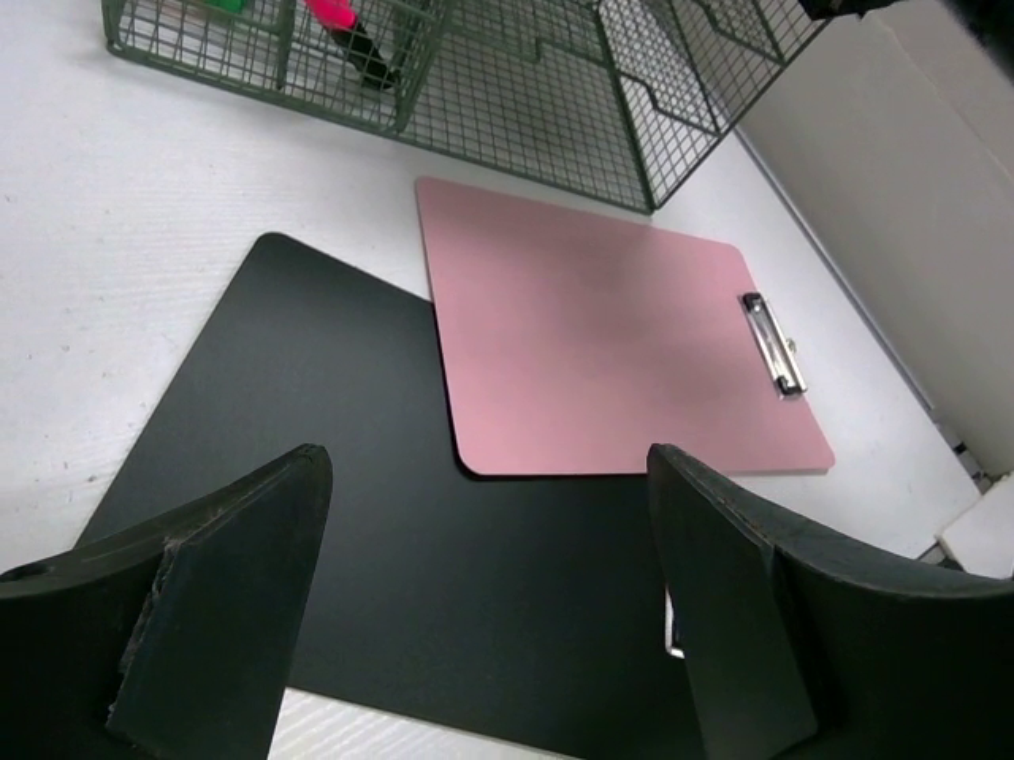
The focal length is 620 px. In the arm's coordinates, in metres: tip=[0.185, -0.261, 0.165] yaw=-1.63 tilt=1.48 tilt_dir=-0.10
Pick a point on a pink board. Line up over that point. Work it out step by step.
Pink board: pixel (596, 339)
Going straight down, the gripper lands at: (341, 606)
Gap right in the picture ~ 0.141 m
Gap up in the picture ~ 0.189 m
Picture right, in the arm's axes = (cos(yaw), sin(yaw)) = (cos(-1.63), sin(-1.63)) = (-0.059, -0.998)
Picture up, in the arm's axes = (-sin(yaw), cos(yaw)) = (0.998, -0.059)
Move = gap right * picture right + gap up * picture up = 0.141 * (-0.059, -0.998) + 0.189 * (0.998, -0.059) = (0.180, -0.152) m
Goal = tip + move = (0.185, -0.261) + (0.180, -0.152) = (0.365, -0.413) m
Length of the move = sqrt(0.180**2 + (-0.152)**2) = 0.236 m
Lined up before moving (within 0.02 m)? 0.236 >= 0.02, so no
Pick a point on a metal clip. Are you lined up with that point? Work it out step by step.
Metal clip: pixel (777, 347)
Going straight down, the gripper lands at: (341, 606)
Gap right in the picture ~ 0.316 m
Gap up in the picture ~ 0.236 m
Picture right, in the arm's axes = (cos(yaw), sin(yaw)) = (cos(-1.63), sin(-1.63)) = (-0.059, -0.998)
Picture up, in the arm's axes = (-sin(yaw), cos(yaw)) = (0.998, -0.059)
Move = gap right * picture right + gap up * picture up = 0.316 * (-0.059, -0.998) + 0.236 * (0.998, -0.059) = (0.217, -0.329) m
Goal = tip + move = (0.185, -0.261) + (0.217, -0.329) = (0.402, -0.590) m
Length of the move = sqrt(0.217**2 + (-0.329)**2) = 0.394 m
Lined up (within 0.02 m)? 0.394 >= 0.02, so no
